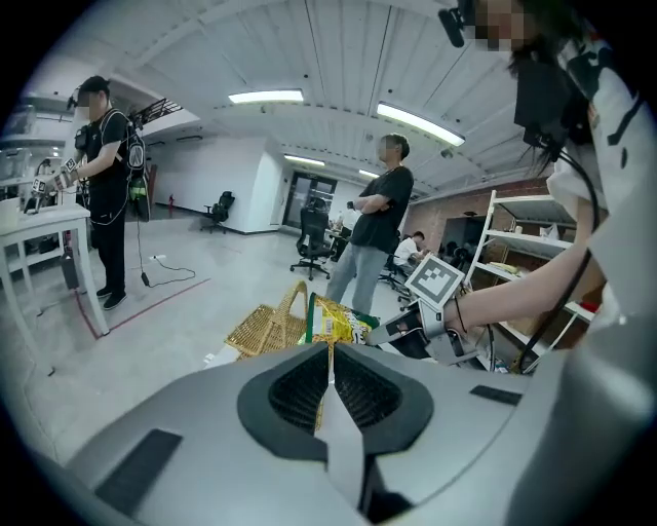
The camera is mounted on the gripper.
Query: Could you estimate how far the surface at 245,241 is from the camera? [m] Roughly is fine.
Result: About 3.3 m.
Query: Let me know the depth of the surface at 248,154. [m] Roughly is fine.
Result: About 3.3 m.
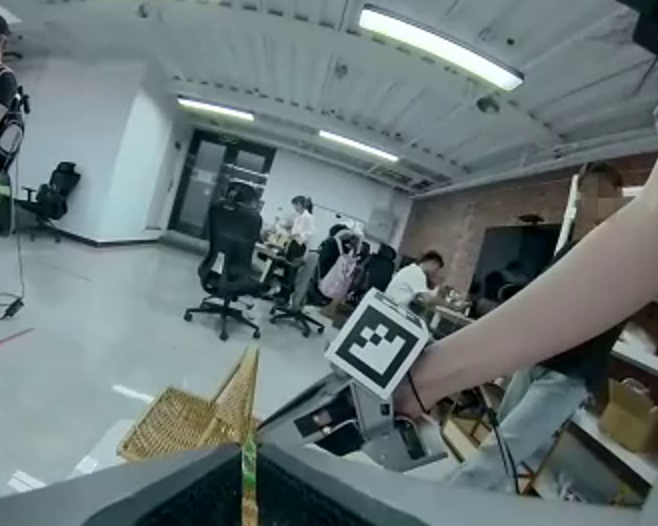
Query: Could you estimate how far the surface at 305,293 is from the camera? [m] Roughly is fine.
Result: About 2.9 m.
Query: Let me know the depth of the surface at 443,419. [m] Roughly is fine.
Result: About 2.2 m.
